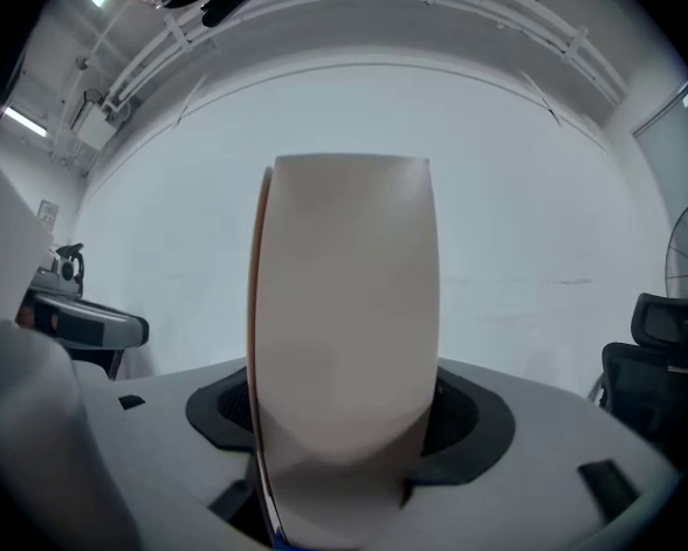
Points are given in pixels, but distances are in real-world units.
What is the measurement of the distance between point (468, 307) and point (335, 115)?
79.8cm

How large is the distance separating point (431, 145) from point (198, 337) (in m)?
1.051

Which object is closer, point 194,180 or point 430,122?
point 430,122

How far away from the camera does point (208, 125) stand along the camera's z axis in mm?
610

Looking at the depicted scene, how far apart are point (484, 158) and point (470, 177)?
129 mm

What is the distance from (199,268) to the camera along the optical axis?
1.716 ft

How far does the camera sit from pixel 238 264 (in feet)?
1.664

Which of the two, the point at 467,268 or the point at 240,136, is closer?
the point at 467,268

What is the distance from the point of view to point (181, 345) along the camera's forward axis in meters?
0.505

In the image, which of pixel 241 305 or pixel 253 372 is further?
pixel 241 305

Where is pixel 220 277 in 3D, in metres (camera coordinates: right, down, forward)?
(-0.408, 0.010, 0.509)

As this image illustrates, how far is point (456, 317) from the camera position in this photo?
42.9 cm

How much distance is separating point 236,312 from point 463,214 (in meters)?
0.752

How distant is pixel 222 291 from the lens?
0.504m

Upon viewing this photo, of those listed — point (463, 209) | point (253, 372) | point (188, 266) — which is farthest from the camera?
point (188, 266)

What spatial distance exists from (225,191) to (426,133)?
766mm

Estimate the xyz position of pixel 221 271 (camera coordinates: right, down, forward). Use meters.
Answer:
(-0.404, -0.009, 0.511)

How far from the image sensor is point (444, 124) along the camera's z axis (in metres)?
0.489

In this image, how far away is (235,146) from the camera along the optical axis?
56.4 centimetres

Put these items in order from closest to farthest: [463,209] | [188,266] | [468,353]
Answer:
[468,353] < [463,209] < [188,266]

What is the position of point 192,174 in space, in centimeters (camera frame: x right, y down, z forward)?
(-69.1, -45.9, 58.0)

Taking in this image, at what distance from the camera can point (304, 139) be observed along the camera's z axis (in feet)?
1.743

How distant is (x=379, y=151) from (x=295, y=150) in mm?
293
